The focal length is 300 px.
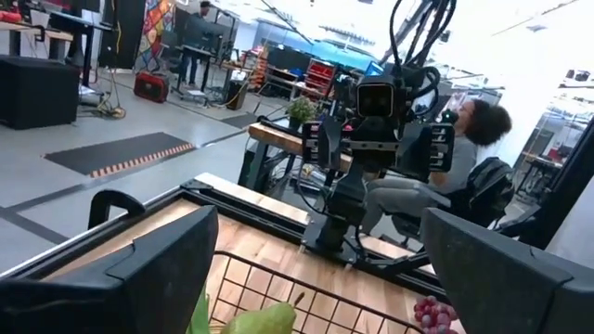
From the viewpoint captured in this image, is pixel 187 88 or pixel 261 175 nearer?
pixel 261 175

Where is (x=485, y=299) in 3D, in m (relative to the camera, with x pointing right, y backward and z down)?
(0.048, -0.076, 0.033)

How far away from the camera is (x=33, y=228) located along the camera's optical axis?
1.595m

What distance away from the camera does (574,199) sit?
1.722 ft

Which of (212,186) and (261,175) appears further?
(261,175)

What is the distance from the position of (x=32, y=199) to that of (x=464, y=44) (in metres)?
5.210

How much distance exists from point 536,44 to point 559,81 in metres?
0.585

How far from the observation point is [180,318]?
3.11 inches

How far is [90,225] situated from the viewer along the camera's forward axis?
1.875 feet

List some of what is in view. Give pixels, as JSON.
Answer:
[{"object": "seated person", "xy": [436, 176]}]

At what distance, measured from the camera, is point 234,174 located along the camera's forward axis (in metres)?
3.059

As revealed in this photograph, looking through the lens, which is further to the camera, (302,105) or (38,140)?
(38,140)

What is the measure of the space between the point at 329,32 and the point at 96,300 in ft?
17.469

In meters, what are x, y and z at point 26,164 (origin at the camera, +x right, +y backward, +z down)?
(-1.957, -2.134, -0.033)

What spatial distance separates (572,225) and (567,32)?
301.3 cm

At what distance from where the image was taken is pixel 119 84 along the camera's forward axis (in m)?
4.933

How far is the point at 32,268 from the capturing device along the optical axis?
39.6 cm

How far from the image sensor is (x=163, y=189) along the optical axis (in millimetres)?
2397
